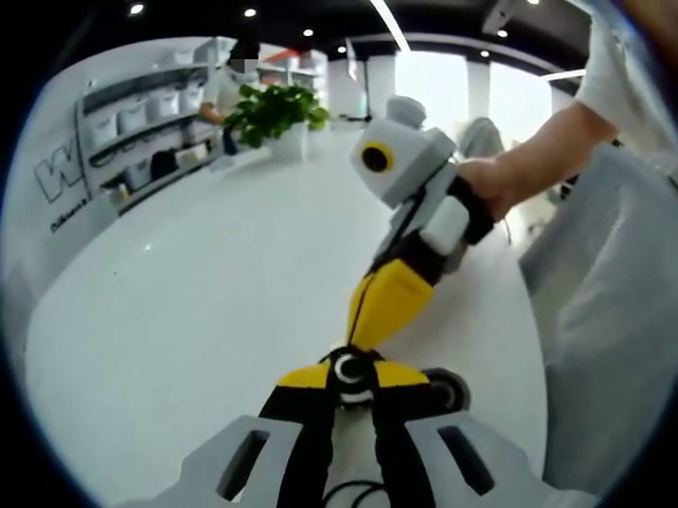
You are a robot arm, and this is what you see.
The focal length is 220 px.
Q: The spot at pixel (272, 425) and the spot at pixel (421, 194): distance? Report lengths in cm. Roughly is fine.
A: Roughly 18 cm in a straight line.
Q: Say whether the spot at pixel (357, 237) sits closer to the lens than the spot at pixel (459, 125) does. Answer yes or no.
A: yes
Q: So how far away from us is the spot at pixel (477, 199) in this picture? Report lengths in cm. Roughly is fine.
A: The spot at pixel (477, 199) sits about 17 cm away.
Q: Guess how far the spot at pixel (272, 425) is from the lens. Report lengths in cm. Roughly is fine.
A: The depth is 5 cm.
